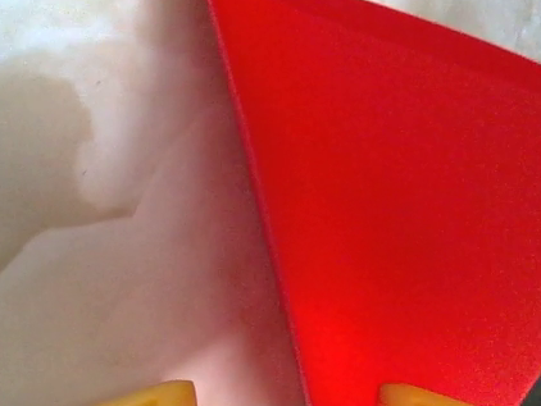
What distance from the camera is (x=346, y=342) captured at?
10.8cm

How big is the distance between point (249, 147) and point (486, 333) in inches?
2.35

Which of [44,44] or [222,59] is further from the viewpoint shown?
[222,59]

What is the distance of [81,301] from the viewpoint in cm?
8.3

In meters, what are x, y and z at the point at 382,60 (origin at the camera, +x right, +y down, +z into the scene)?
(0.018, -0.023, 0.083)

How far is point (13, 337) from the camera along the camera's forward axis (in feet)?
0.244

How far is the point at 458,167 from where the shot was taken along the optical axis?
0.273ft

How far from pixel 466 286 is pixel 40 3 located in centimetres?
8.4

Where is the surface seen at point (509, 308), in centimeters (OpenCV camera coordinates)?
(4.3, 1.9, 8.9)

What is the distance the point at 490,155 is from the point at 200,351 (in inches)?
2.65

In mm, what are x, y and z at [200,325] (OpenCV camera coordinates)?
(-14, 25, 104)

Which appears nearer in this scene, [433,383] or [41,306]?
[41,306]

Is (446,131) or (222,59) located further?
(222,59)

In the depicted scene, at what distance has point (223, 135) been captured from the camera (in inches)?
4.14

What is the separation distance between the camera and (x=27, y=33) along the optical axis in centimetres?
7.4

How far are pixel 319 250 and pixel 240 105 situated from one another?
0.033 meters

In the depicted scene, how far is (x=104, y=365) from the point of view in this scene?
8.7cm

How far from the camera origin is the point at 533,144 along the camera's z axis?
0.078 meters

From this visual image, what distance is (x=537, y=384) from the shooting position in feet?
0.350

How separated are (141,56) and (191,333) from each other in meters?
0.054

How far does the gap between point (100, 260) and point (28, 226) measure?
0.045 feet
